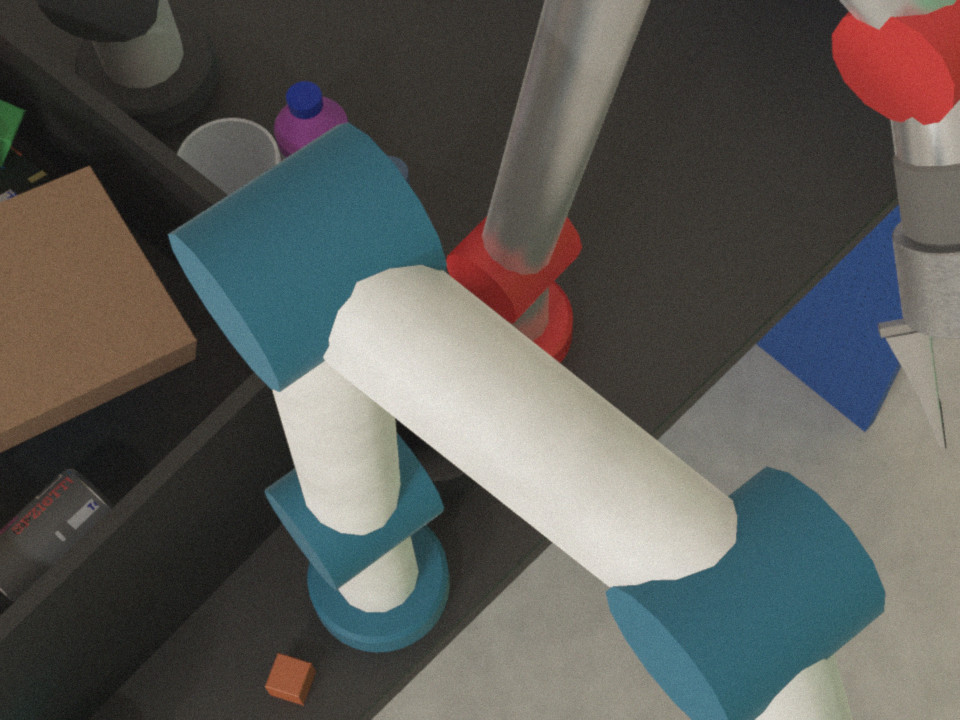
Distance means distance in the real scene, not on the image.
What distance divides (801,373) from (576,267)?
95.9 cm

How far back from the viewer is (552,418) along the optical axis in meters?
0.653

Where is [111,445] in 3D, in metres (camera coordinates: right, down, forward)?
(-0.316, 0.073, 1.287)

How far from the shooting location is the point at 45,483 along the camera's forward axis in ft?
4.178

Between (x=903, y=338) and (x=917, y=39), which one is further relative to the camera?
(x=903, y=338)

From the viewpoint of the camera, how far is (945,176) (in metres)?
0.803

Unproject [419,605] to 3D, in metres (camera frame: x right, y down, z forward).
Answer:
(-0.048, 0.193, 1.181)

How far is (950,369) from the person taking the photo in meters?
2.236

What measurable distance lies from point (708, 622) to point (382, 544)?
0.421 m

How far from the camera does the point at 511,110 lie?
4.686 ft

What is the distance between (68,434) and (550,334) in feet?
1.391

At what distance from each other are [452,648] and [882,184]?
0.986 meters

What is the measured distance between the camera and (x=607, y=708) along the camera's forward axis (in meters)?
2.033

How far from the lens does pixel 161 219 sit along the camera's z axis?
128.0 cm

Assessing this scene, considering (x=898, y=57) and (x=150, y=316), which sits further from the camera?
(x=150, y=316)

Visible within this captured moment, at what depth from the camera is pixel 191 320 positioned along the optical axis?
4.389 feet

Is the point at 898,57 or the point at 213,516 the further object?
the point at 213,516
